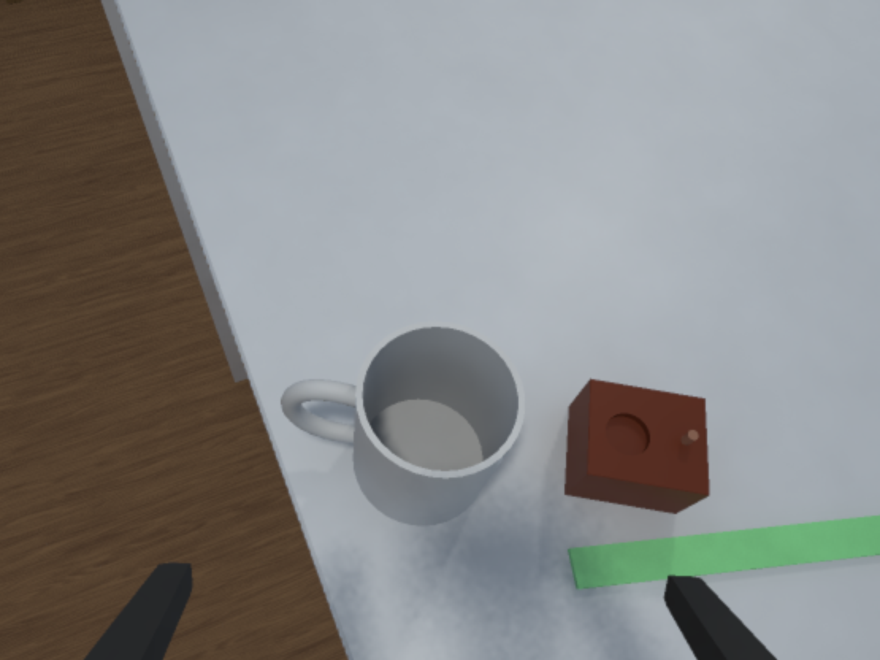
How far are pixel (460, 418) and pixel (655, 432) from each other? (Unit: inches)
4.1
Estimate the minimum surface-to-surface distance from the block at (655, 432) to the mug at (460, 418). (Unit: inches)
1.7
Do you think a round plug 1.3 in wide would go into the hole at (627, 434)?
No
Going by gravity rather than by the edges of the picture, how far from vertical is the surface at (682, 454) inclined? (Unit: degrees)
90
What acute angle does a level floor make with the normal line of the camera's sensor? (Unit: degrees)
60
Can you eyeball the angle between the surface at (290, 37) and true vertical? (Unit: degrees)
90
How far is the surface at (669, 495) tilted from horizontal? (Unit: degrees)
89
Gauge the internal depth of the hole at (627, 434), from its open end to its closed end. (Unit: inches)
0.2
